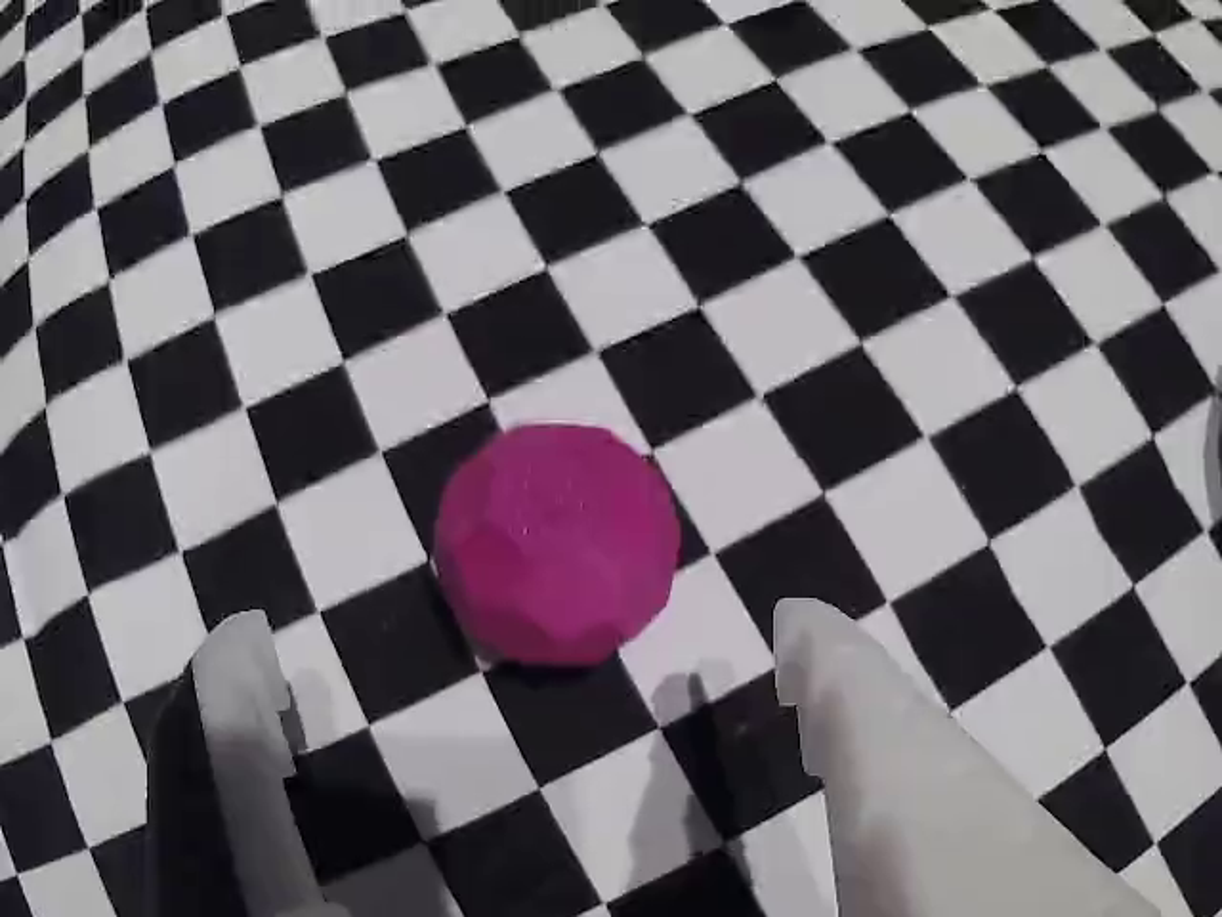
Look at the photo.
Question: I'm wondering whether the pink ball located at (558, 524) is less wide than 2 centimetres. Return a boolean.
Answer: False

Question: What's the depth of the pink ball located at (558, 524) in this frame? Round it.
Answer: 13 centimetres

